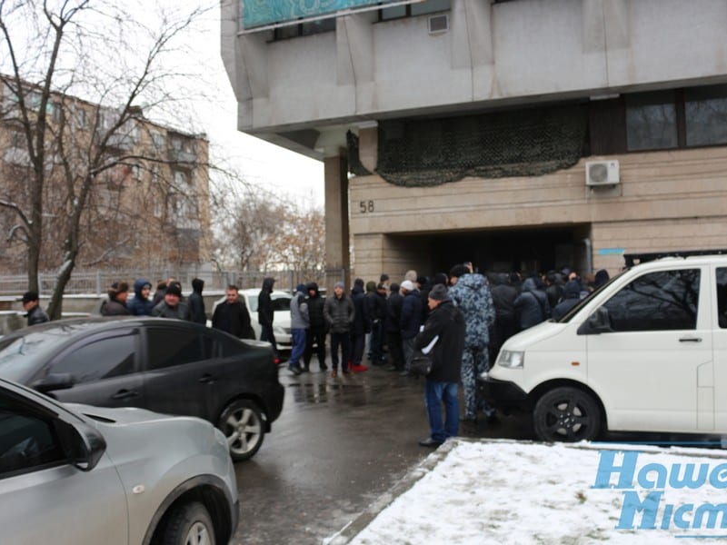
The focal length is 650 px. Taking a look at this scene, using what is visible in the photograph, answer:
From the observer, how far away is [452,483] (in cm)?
507

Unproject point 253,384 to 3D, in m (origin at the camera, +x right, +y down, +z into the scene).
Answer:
(-1.13, 1.16, 6.78)

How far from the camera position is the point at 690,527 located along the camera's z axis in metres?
4.08

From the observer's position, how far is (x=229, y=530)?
3862 mm

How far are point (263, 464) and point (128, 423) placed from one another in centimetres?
341

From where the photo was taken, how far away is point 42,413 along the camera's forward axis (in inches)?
113

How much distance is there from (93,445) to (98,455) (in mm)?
60

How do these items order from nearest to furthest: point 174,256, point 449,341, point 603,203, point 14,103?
point 449,341 → point 14,103 → point 603,203 → point 174,256

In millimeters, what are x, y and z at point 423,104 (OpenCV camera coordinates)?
(1550, -4299, 16779)

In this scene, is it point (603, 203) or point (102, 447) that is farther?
point (603, 203)

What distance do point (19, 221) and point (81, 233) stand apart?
368 cm

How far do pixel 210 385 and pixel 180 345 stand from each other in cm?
48

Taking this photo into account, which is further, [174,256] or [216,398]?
[174,256]

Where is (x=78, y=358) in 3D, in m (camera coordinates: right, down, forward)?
(-2.33, 0.70, 5.36)

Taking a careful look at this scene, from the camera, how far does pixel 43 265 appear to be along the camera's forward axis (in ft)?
95.9

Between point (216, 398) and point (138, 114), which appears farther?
point (138, 114)

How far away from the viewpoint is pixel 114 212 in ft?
55.9

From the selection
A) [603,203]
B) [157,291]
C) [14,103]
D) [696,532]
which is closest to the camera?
[696,532]

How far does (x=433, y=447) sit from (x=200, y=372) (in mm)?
2622

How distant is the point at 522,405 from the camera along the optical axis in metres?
6.79

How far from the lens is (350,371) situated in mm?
13172

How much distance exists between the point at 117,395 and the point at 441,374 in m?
3.17

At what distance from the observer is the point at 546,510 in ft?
14.7
